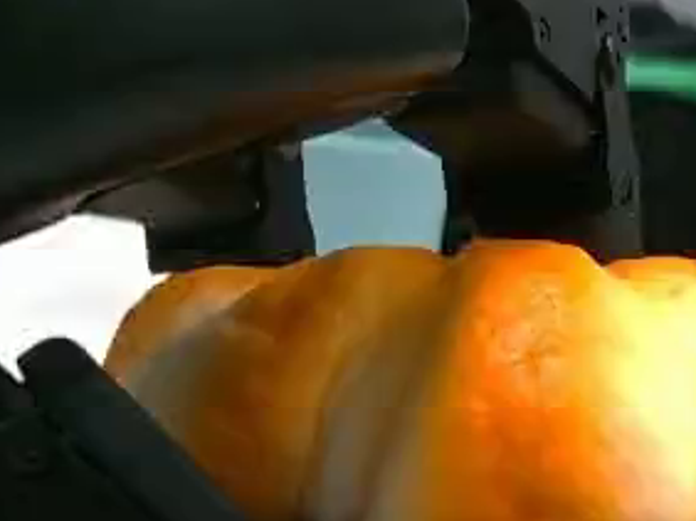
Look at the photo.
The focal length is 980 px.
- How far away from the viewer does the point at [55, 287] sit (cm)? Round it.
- 49 cm
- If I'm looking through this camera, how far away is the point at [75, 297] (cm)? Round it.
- 48 cm
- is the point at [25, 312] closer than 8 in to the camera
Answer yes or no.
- no
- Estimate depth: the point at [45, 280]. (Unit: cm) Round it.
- 50 cm
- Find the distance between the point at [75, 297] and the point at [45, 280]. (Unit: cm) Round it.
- 3 cm
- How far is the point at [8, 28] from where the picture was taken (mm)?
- 63 mm
